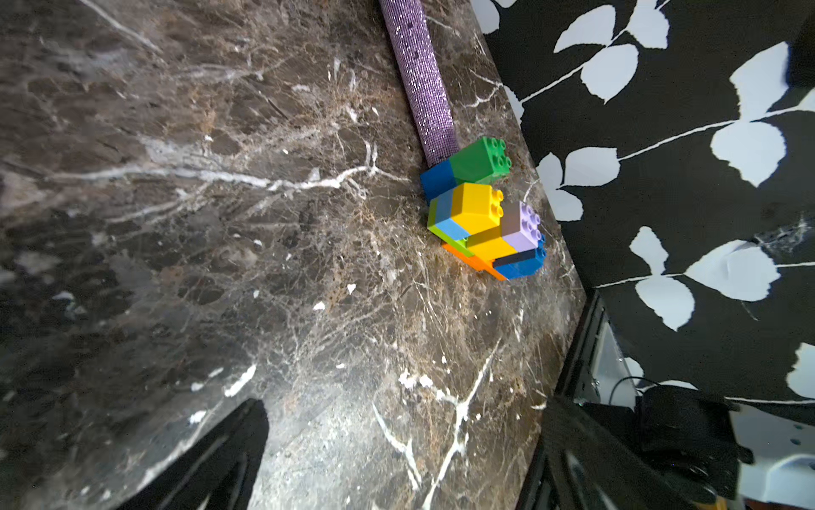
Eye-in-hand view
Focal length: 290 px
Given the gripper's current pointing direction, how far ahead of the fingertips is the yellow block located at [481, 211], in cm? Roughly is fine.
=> Still 17 centimeters.
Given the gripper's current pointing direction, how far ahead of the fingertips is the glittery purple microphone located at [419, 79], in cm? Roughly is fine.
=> Still 27 centimeters.
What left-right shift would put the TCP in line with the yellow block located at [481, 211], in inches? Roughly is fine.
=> About 3 inches right.
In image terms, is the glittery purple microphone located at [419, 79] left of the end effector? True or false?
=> False
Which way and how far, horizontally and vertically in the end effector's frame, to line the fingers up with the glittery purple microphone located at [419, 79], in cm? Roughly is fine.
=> It's 2 centimeters right and 10 centimeters up.
